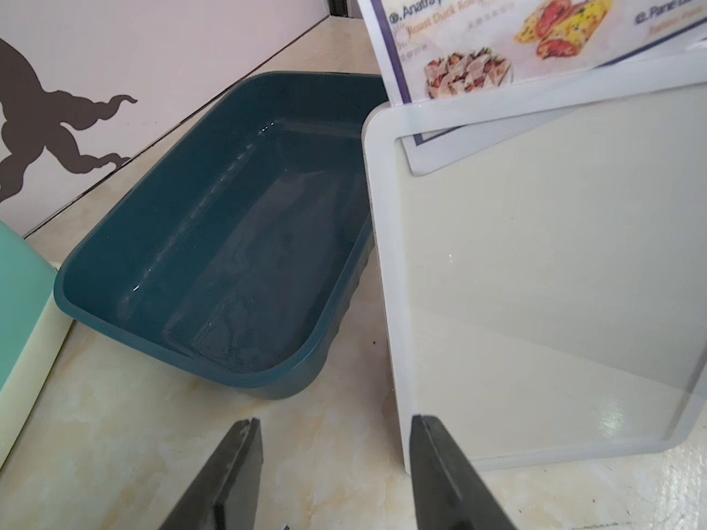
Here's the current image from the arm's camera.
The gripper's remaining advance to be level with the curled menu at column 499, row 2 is 7.0 centimeters.
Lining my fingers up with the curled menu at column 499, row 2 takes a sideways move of 5.2 centimeters to the right.
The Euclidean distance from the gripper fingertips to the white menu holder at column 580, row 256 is 11.8 centimeters.
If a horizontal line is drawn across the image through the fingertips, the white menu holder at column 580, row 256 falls above it.
